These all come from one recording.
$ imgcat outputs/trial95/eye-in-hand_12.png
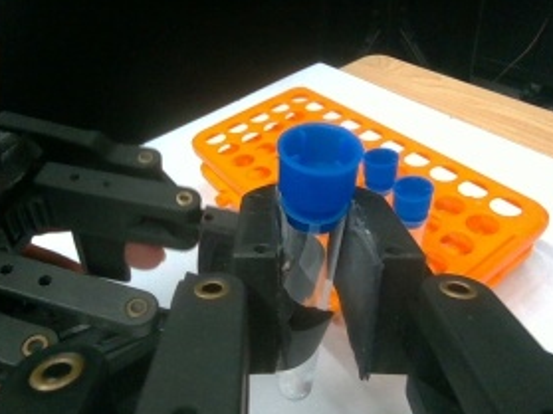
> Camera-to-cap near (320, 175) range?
6.5 centimetres
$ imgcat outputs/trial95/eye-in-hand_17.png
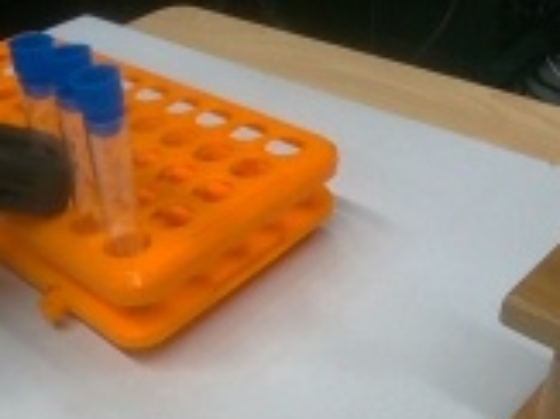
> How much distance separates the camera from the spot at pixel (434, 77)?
52.7 centimetres
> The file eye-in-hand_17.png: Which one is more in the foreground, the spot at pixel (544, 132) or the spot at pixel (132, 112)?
the spot at pixel (132, 112)
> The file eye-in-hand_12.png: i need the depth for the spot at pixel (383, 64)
56.5 centimetres
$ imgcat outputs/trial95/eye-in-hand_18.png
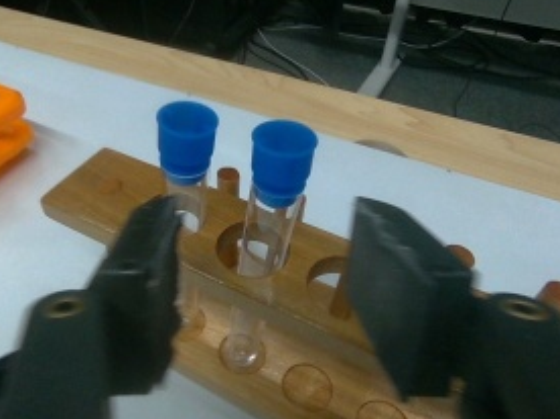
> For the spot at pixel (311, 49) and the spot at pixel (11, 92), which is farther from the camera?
the spot at pixel (311, 49)
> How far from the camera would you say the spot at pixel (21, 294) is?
21.1 centimetres
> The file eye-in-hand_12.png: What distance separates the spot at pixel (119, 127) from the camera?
113.6 centimetres
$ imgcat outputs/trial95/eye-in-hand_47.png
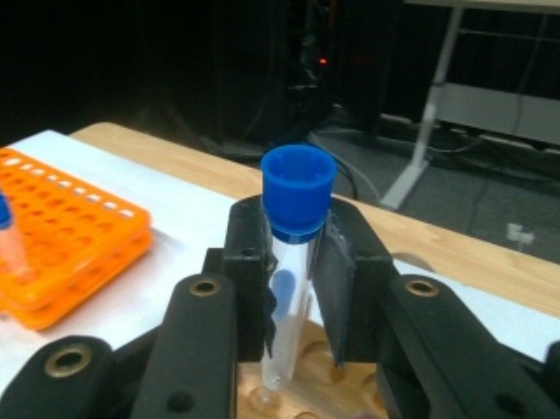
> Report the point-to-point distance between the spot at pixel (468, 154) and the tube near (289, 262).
200.6 centimetres
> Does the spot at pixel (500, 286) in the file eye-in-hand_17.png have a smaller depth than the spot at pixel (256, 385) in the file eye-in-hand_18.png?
nope
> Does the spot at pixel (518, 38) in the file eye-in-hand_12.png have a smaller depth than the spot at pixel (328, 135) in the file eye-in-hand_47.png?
yep
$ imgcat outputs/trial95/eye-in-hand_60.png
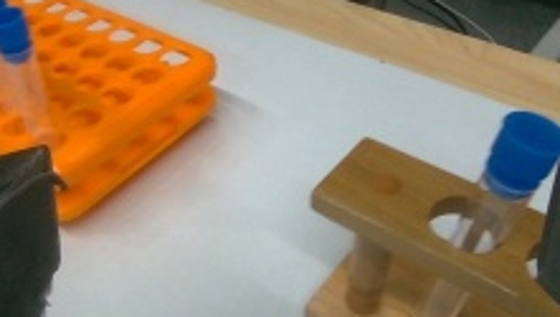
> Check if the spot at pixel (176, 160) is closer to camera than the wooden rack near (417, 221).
nope
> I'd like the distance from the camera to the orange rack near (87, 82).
29.9 centimetres
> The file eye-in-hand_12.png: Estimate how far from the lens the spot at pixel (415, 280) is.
7.4 centimetres
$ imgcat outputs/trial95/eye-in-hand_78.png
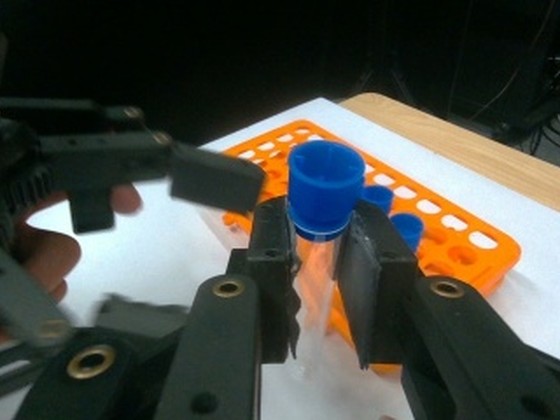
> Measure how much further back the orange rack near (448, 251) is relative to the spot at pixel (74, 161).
10.8 centimetres
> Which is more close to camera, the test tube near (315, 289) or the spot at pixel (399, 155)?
the test tube near (315, 289)
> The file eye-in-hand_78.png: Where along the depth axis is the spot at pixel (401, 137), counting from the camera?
44.5 centimetres
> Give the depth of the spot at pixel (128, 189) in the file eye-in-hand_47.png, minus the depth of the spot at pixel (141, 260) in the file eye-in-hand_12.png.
28.0 centimetres
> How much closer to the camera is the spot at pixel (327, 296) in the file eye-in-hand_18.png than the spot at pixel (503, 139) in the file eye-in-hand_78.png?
135.1 centimetres
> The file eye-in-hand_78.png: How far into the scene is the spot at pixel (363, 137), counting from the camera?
45.4 centimetres
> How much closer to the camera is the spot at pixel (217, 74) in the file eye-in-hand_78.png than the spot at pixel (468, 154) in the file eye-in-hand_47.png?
66.8 centimetres
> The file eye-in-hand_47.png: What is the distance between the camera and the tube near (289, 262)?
8.2 centimetres
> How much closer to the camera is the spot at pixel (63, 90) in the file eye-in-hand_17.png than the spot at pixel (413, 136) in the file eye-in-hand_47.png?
175.5 centimetres
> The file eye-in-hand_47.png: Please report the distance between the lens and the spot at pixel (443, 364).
5.4 centimetres
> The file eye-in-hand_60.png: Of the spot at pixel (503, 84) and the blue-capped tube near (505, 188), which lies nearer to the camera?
the blue-capped tube near (505, 188)
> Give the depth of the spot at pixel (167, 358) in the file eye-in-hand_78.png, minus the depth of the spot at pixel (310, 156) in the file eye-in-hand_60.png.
-25.5 centimetres
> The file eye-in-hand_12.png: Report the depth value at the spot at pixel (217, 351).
5.5 centimetres
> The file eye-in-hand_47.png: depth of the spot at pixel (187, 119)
162.1 centimetres
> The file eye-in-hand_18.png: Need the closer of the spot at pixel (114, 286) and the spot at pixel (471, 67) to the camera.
the spot at pixel (114, 286)
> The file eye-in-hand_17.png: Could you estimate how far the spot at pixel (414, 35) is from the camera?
159.7 centimetres
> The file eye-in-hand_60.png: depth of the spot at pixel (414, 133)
33.2 centimetres
